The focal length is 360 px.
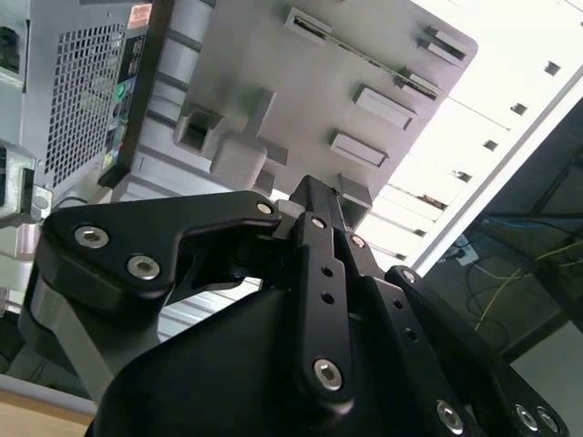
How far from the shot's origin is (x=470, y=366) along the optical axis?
95 millimetres

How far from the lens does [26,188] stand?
22.7 cm

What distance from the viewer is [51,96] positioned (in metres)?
0.204

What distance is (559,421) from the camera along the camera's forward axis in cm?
8.4

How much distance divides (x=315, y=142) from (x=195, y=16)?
0.500 ft

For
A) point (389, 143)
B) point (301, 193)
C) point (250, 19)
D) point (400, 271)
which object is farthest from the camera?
point (389, 143)

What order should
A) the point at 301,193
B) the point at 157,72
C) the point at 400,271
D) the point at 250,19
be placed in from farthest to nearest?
the point at 157,72, the point at 250,19, the point at 301,193, the point at 400,271

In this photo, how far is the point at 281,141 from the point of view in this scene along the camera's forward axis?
35.5cm

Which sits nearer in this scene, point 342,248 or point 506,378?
point 506,378

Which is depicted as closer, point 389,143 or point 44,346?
point 44,346

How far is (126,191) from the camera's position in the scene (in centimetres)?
40.2

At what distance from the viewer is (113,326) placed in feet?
0.238

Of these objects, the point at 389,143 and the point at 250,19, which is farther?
the point at 389,143

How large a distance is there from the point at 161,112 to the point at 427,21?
254 millimetres

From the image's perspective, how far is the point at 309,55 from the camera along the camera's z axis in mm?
313

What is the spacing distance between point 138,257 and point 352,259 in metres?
0.068

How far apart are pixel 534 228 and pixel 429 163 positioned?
1.174 metres

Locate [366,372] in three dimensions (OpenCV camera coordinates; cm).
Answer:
(1.7, 3.5, 8.0)

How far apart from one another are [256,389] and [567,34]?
0.388 meters

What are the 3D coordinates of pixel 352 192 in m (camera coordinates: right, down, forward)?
(0.060, -0.022, 0.350)

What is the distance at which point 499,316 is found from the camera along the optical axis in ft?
5.094

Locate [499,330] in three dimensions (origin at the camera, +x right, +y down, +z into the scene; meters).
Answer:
(0.938, 0.512, 1.600)

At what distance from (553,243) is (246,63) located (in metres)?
1.440
